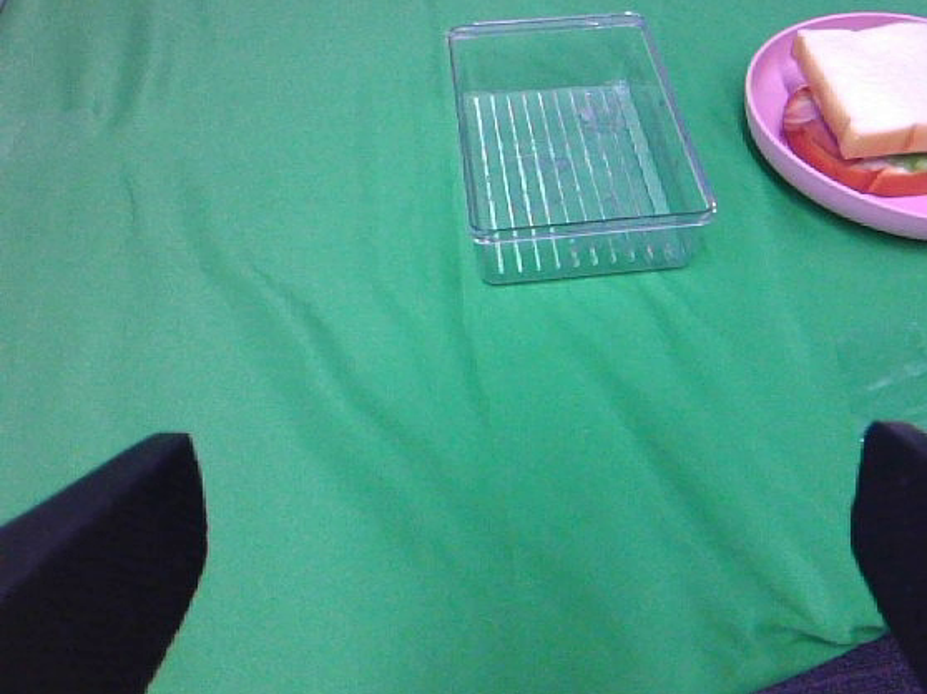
the sandwich seen at (906, 107) distance along gripper axis ... 383 mm
the sandwich seen at (906, 107) sideways correction ... right 228 mm
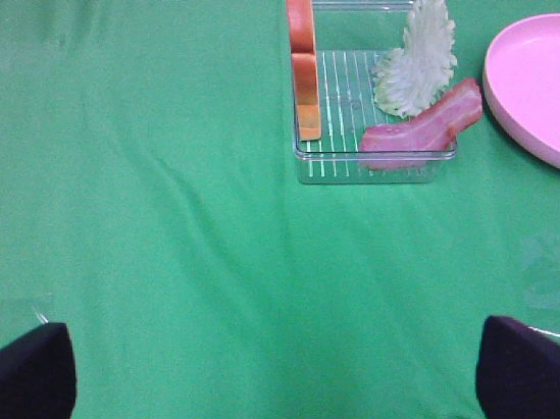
the bright green cloth seen at (267, 321) distance along gripper axis ... 229 mm
the bacon strip seen at (430, 132) sideways correction ... right 141 mm
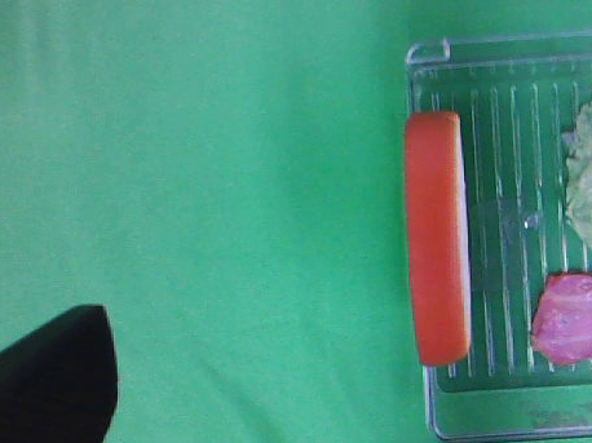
the tray seen at (516, 89) distance along gripper axis ... 250 mm
the tray seen at (516, 89) sideways correction ... right 85 mm
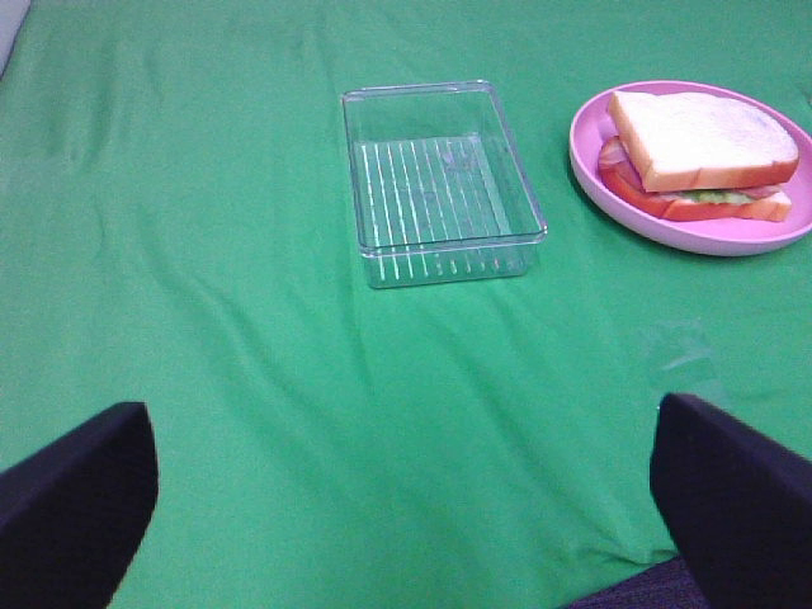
the sandwich seen at (689, 155) distance along gripper axis ... 380 mm
the sandwich seen at (689, 155) sideways correction ... right 224 mm
